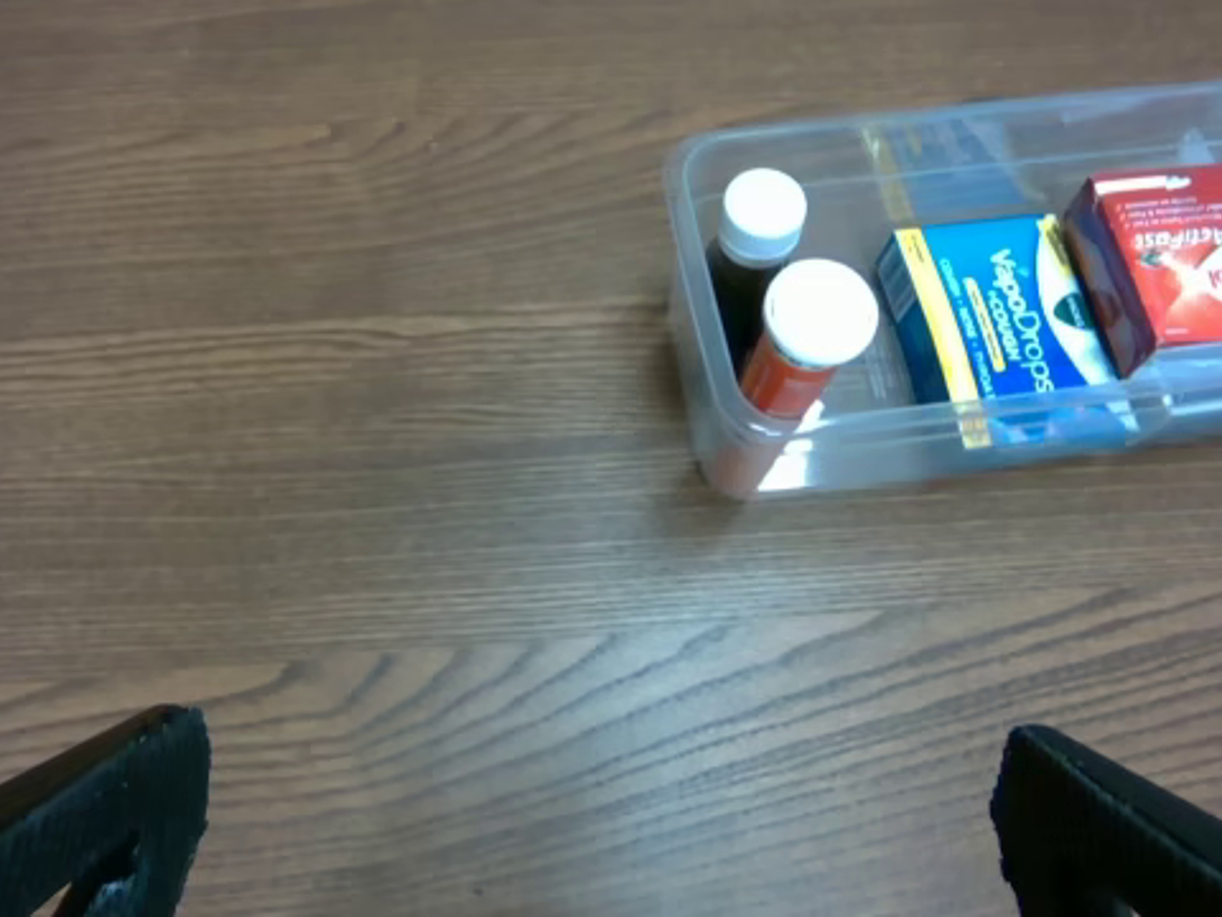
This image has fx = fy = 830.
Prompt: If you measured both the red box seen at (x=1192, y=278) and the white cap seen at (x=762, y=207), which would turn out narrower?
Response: The white cap.

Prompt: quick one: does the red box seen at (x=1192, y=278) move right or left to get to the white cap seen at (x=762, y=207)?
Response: Left.

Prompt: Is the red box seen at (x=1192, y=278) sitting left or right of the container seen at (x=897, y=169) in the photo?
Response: Right.

